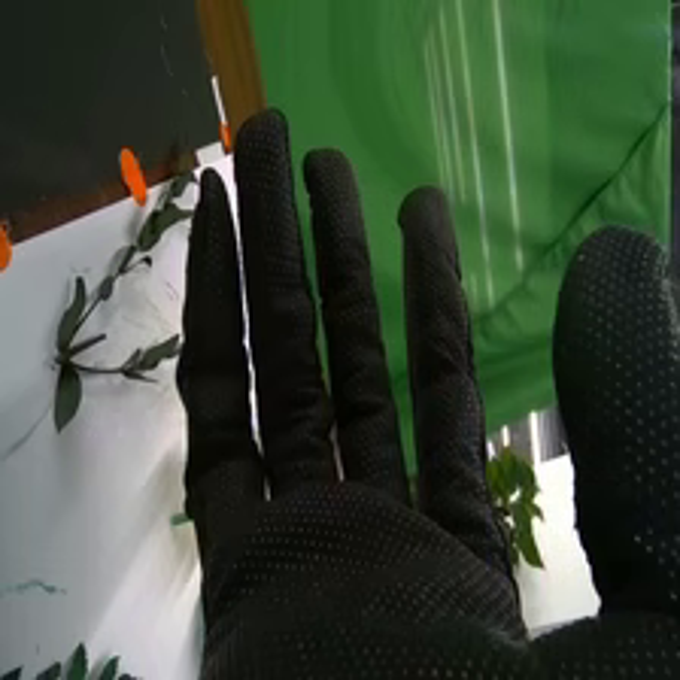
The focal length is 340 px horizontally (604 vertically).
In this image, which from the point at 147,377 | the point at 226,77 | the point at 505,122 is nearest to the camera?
the point at 147,377

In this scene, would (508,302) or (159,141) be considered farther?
(508,302)

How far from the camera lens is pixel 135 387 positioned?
186 mm

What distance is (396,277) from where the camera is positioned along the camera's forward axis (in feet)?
4.484

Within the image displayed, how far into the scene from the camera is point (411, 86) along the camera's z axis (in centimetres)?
125.3

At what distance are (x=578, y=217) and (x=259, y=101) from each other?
1251mm

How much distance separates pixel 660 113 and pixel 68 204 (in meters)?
1.585

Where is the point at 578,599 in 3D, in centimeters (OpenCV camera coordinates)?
(168.3, 105.6, 243.2)

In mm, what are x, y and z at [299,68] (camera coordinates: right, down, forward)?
(-164, -562, 1269)

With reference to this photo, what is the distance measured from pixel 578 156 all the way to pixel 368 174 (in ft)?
2.435

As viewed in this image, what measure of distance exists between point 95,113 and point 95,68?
18 mm

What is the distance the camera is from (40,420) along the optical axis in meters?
0.142

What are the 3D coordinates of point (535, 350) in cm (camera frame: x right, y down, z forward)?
(74.7, 2.9, 132.4)

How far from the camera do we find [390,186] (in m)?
1.318

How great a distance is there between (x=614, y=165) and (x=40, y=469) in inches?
60.59

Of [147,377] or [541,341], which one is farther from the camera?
[541,341]

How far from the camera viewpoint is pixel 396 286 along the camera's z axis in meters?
1.373

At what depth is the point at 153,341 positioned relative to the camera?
203 millimetres

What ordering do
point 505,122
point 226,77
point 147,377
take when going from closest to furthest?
point 147,377 → point 226,77 → point 505,122

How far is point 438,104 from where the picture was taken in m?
1.253

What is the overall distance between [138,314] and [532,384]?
1441 millimetres

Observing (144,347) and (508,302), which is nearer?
(144,347)

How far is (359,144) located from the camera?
1305 millimetres
